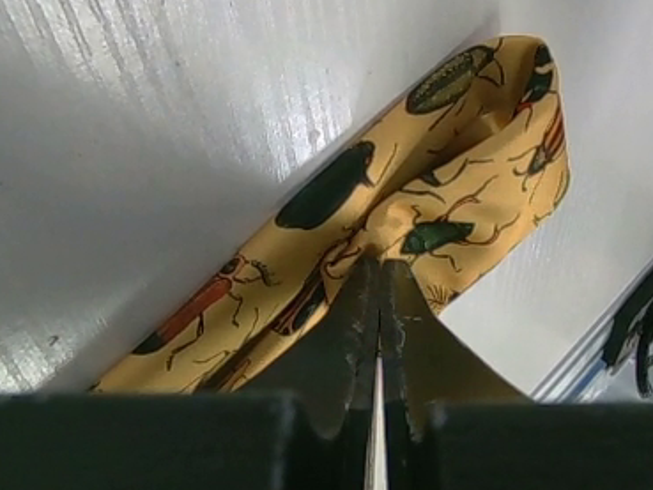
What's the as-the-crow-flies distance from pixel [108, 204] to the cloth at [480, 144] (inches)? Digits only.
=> 3.2
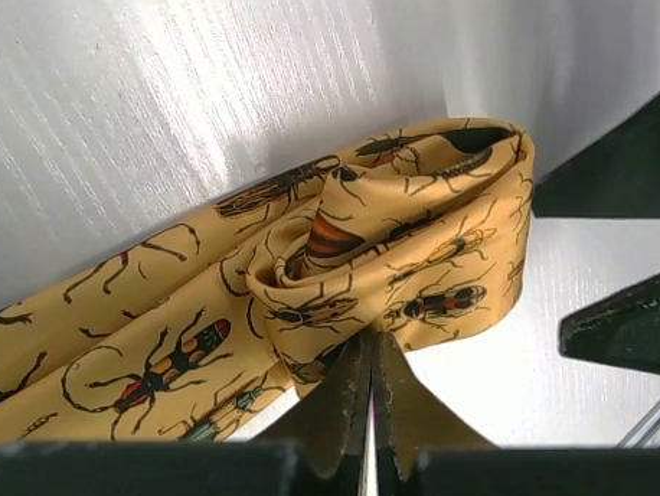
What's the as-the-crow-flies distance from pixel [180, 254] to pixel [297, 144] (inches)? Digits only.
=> 1.6
